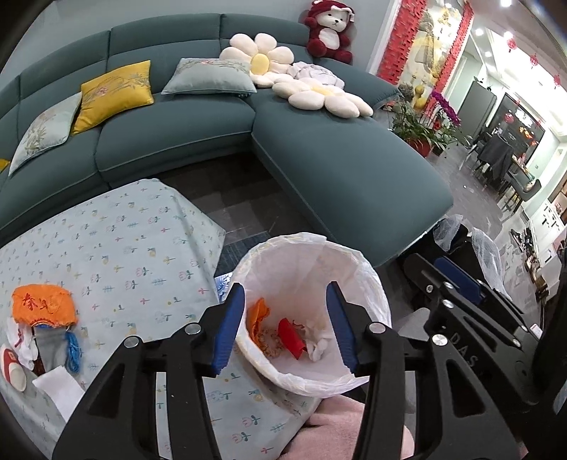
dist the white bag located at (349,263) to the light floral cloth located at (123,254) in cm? 40.4 cm
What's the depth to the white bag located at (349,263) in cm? 37.5 cm
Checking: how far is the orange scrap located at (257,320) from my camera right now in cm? 45.6 cm
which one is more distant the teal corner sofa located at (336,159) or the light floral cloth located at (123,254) The teal corner sofa
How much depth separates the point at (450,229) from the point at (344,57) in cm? 51.0 cm
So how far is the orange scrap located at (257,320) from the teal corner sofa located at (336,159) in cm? 53.5 cm
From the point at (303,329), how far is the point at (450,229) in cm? 80.7 cm
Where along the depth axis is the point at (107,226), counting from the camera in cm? 32.7 cm
